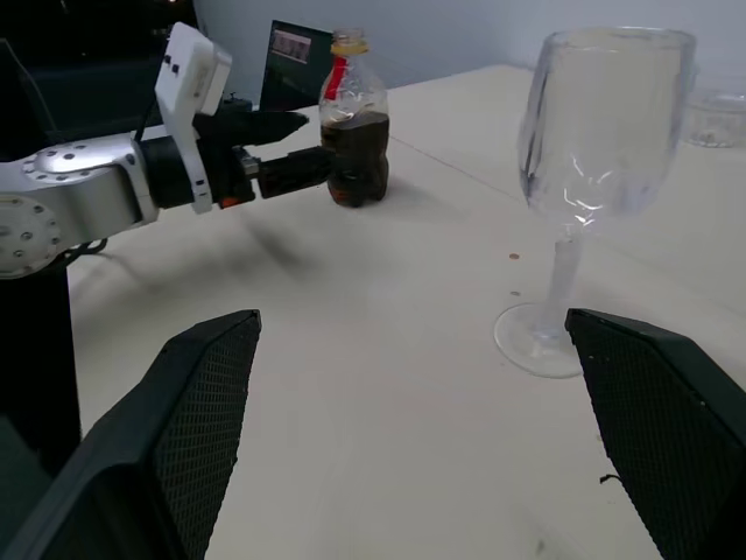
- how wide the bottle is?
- 5.9 cm
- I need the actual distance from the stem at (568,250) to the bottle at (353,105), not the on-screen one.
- 21.8 cm
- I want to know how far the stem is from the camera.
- 25.4 cm
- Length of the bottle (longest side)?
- 14.7 cm
